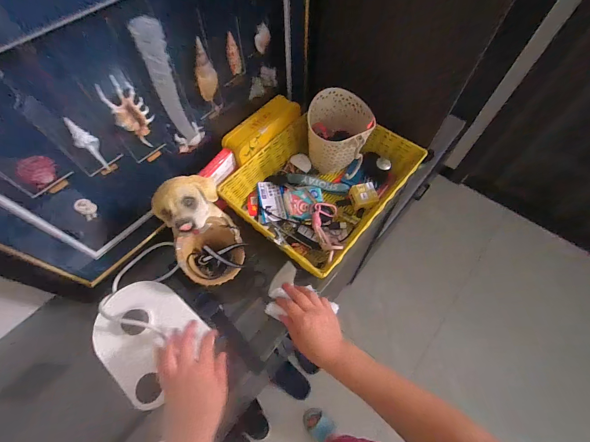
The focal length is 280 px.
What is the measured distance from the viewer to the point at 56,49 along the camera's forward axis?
32.2 centimetres

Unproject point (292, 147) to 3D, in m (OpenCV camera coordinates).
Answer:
(-0.005, -0.163, 0.620)

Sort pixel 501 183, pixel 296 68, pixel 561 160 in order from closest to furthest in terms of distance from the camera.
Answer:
pixel 296 68, pixel 561 160, pixel 501 183

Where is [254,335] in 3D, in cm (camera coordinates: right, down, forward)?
(-17.9, 50.3, 124.0)

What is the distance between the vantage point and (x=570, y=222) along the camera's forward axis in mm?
1201

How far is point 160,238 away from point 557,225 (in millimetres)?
1608

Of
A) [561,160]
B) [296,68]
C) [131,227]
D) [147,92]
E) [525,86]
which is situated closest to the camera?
[147,92]

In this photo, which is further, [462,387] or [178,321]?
[462,387]

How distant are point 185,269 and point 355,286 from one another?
42.62 inches

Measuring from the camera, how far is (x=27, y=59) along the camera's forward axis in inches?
12.26

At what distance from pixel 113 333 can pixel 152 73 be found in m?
0.41

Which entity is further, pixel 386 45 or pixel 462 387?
pixel 462 387

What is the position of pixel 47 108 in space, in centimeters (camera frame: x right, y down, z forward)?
(-30.7, -14.0, 34.9)

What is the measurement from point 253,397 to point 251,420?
0.08 metres

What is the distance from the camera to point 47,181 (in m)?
0.37

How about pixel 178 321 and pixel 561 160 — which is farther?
pixel 561 160

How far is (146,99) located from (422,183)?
3.600 ft

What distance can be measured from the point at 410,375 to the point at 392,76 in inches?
47.28

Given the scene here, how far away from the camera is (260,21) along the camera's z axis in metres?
0.48

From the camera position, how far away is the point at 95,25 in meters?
0.33

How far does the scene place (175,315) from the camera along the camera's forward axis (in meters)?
0.45

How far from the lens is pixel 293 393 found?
116.7 centimetres

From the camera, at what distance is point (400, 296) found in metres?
1.35
